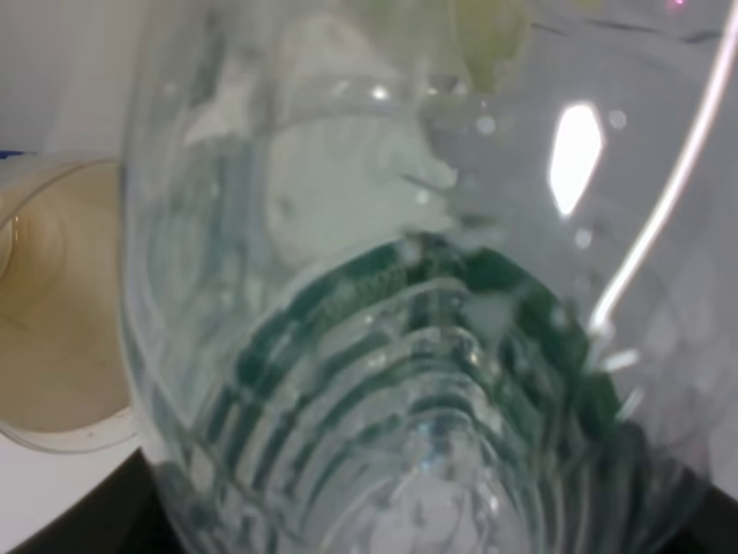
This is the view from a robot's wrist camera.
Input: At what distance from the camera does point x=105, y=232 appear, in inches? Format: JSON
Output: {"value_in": 9.3}
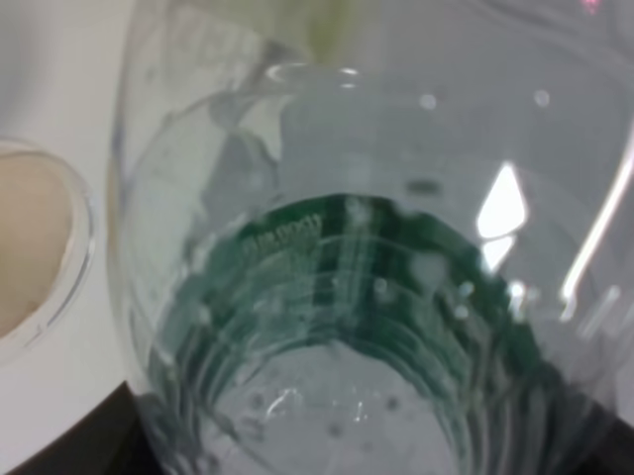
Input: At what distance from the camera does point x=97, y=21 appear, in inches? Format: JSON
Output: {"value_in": 12.2}
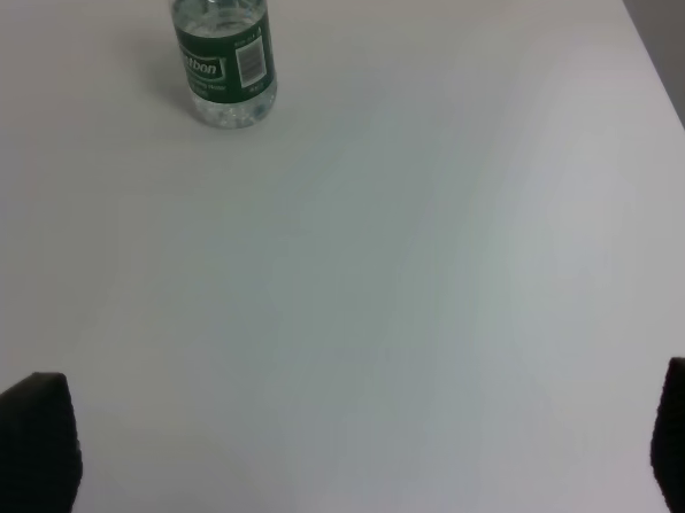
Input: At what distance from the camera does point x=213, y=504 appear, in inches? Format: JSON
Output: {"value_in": 12.9}
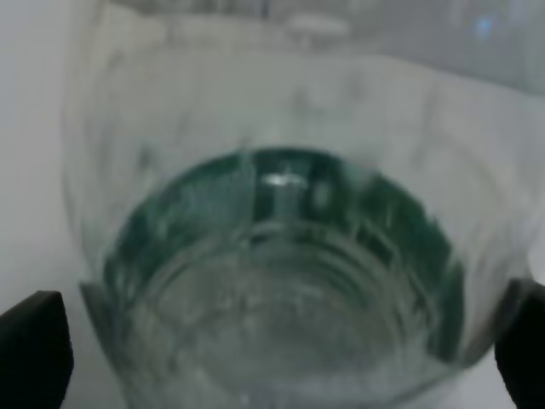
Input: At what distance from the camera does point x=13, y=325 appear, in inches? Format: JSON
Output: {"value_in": 3.9}
